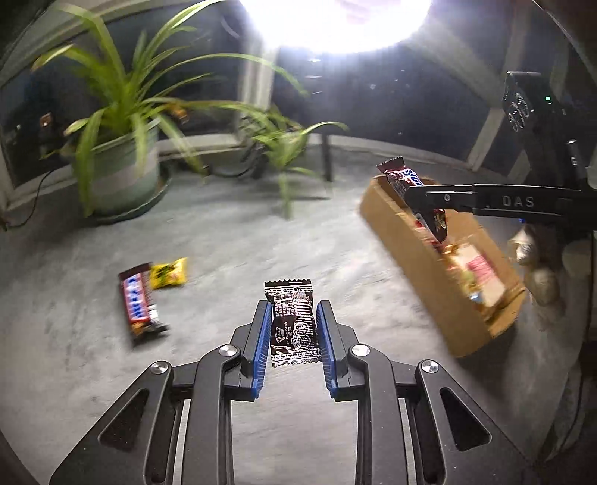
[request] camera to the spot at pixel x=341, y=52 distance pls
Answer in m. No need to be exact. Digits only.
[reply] 0.33
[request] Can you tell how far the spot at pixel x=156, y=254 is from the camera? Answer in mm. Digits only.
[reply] 218
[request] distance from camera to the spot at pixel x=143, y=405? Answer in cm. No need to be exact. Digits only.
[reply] 5
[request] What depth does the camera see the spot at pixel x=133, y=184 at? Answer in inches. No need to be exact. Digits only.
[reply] 9
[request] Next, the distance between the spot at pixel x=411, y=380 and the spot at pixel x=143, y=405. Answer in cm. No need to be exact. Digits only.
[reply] 9
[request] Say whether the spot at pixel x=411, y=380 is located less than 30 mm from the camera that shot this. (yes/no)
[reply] no
